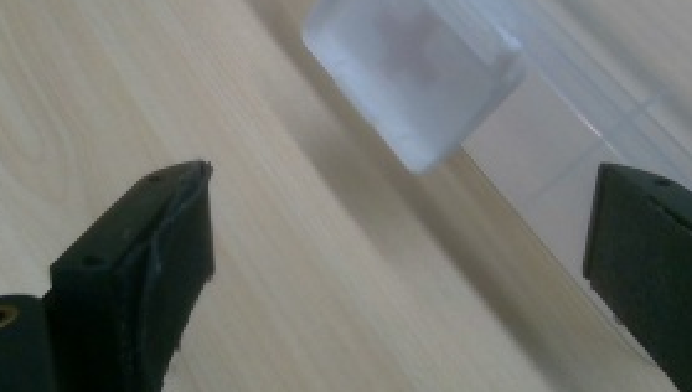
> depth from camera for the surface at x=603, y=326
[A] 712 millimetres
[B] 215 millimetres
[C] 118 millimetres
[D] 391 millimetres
B
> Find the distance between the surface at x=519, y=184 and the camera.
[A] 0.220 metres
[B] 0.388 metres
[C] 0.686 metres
A
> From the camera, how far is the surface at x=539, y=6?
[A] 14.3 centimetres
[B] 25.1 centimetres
B
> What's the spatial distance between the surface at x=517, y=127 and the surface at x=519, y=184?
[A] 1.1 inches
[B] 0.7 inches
A
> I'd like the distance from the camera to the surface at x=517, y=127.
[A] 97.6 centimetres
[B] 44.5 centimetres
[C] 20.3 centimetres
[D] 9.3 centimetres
C
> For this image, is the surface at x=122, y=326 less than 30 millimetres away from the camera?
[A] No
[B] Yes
A
